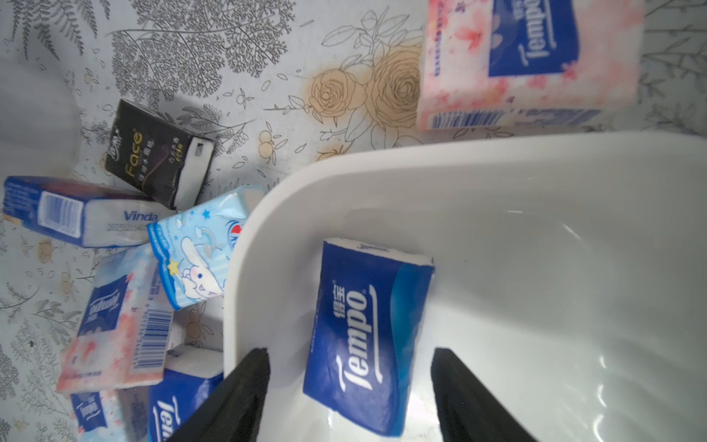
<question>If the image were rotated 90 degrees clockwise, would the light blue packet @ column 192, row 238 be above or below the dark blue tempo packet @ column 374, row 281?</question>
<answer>above</answer>
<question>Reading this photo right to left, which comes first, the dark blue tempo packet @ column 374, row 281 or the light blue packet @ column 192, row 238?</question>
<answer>the dark blue tempo packet</answer>
